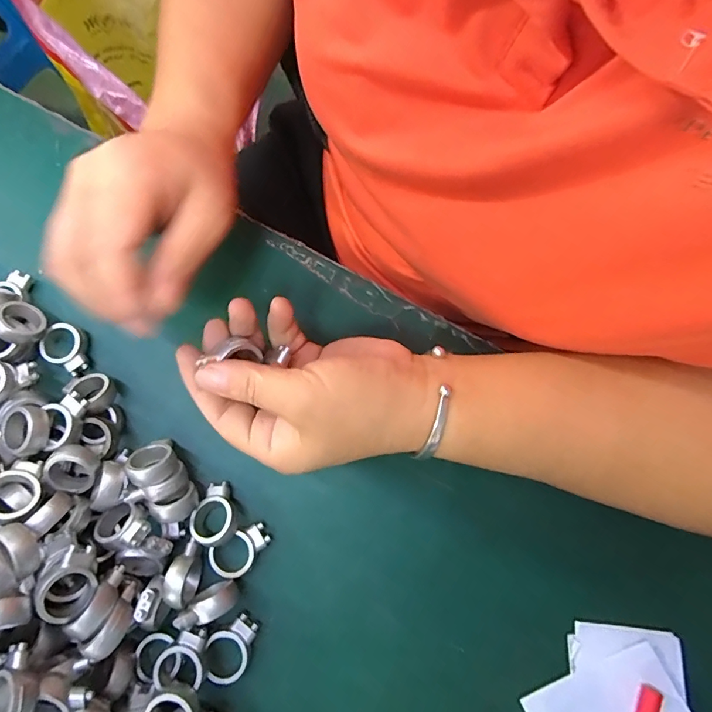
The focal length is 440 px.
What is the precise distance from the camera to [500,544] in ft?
0.84

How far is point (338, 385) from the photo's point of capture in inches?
7.47

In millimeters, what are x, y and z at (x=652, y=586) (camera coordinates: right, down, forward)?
(166, 131, 260)

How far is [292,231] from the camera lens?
16.10 inches

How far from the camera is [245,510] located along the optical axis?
0.25 meters

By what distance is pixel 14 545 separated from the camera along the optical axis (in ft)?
0.63

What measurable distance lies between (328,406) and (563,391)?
0.11m

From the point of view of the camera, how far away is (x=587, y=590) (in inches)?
10.08

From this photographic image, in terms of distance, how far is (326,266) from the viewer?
283 millimetres

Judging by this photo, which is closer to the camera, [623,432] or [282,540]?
[623,432]

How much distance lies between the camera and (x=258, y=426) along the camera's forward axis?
211mm

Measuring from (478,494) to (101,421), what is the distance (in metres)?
0.22

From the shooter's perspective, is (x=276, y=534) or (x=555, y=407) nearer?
(x=555, y=407)

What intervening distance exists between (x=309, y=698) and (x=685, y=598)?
0.22 m

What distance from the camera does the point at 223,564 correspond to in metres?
0.24

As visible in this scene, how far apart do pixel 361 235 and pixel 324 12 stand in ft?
0.55

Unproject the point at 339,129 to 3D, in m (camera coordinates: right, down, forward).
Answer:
(-0.010, -0.119, 0.232)

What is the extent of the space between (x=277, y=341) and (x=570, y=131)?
155mm

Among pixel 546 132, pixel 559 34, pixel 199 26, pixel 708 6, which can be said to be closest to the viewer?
pixel 708 6

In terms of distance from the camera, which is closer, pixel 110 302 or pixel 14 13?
pixel 110 302

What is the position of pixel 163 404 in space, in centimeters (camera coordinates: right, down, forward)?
(-12.3, 3.1, 26.7)

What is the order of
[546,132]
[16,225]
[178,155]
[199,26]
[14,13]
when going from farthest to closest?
[14,13] → [16,225] → [199,26] → [178,155] → [546,132]

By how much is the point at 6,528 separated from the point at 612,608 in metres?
0.32
